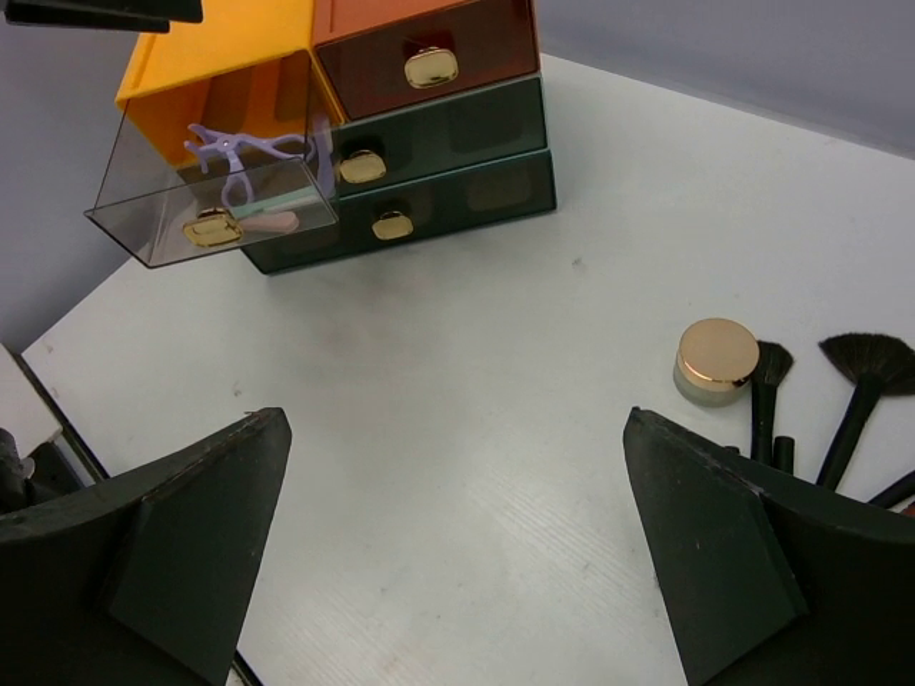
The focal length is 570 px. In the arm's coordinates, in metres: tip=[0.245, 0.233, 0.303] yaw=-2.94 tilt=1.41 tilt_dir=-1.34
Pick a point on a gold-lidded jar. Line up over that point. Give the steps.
Gold-lidded jar: pixel (716, 353)
Spot straight below the gripper: (551, 589)
Error right in the image ~ 0.139 m
Error up in the image ~ 0.150 m
Image right, in the arm's axes = (cos(yaw), sin(yaw)) = (cos(-2.94), sin(-2.94)) = (-0.980, -0.200)
Image up, in the arm's axes = (-sin(yaw), cos(yaw)) = (0.200, -0.980)
Move = error right * image right + error up * image up = 0.139 * (-0.980, -0.200) + 0.150 * (0.200, -0.980) = (-0.106, -0.175) m
Goal = tip + move = (0.245, 0.233) + (-0.106, -0.175) = (0.139, 0.058) m
Length of the move = sqrt((-0.106)**2 + (-0.175)**2) = 0.205 m
Lined up already (within 0.02 m)? 0.205 >= 0.02, so no
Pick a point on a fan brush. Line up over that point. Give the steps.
Fan brush: pixel (875, 360)
Spot straight below the gripper: (551, 589)
Error right in the image ~ 0.260 m
Error up in the image ~ 0.151 m
Image right, in the arm's axes = (cos(yaw), sin(yaw)) = (cos(-2.94), sin(-2.94)) = (-0.980, -0.200)
Image up, in the arm's axes = (-sin(yaw), cos(yaw)) = (0.200, -0.980)
Move = error right * image right + error up * image up = 0.260 * (-0.980, -0.200) + 0.151 * (0.200, -0.980) = (-0.225, -0.200) m
Goal = tip + move = (0.245, 0.233) + (-0.225, -0.200) = (0.020, 0.033) m
Length of the move = sqrt((-0.225)**2 + (-0.200)**2) = 0.301 m
Lined up already (within 0.02 m)? 0.301 >= 0.02, so no
